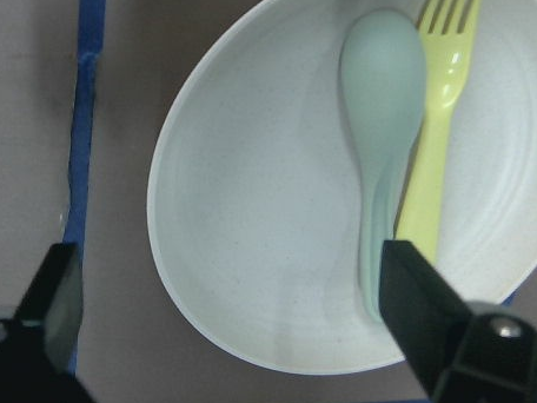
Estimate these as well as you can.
| the plate located at x=253, y=189 distance along gripper axis | 9.3 centimeters |
| the plate located at x=253, y=189 left/right of gripper | right |
